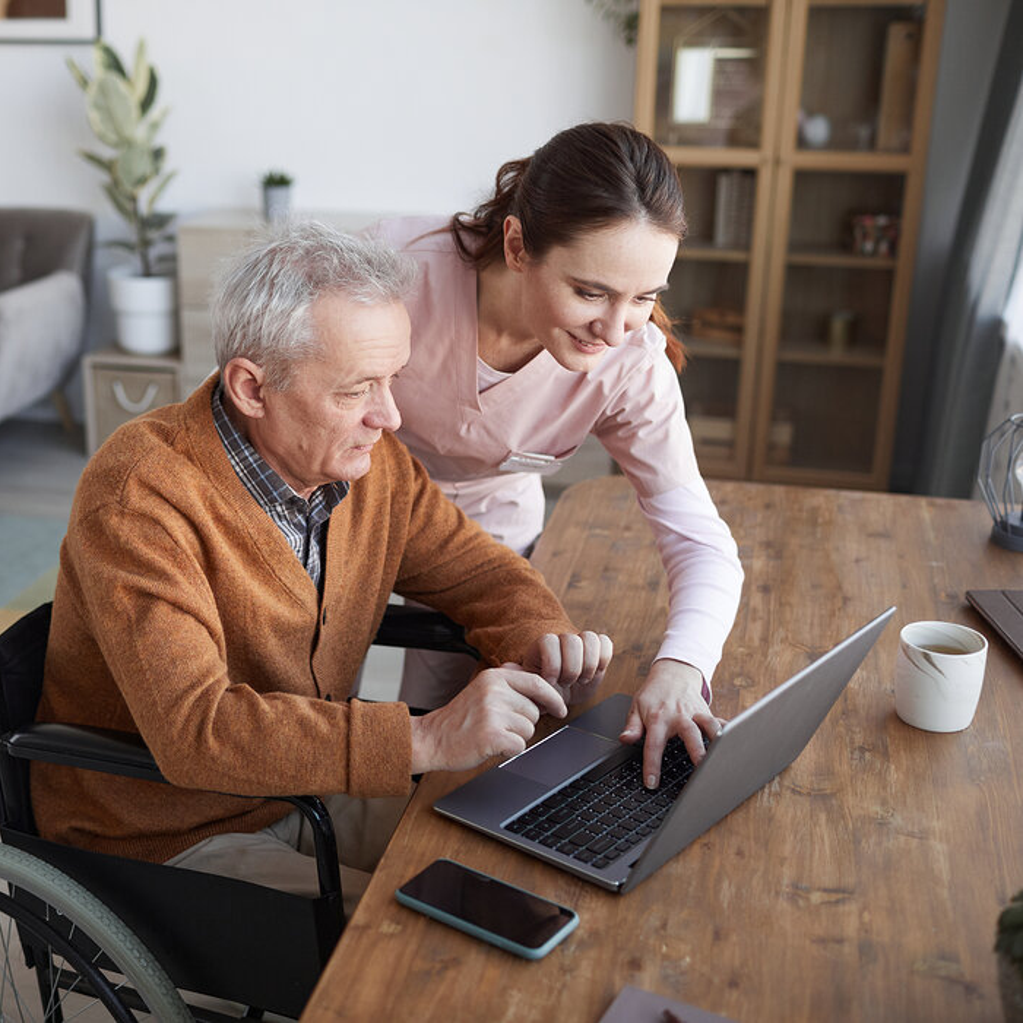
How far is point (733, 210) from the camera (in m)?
3.885
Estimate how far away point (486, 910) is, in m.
0.920
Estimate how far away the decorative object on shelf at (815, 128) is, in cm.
374.0
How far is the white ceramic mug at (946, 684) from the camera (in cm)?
120.9
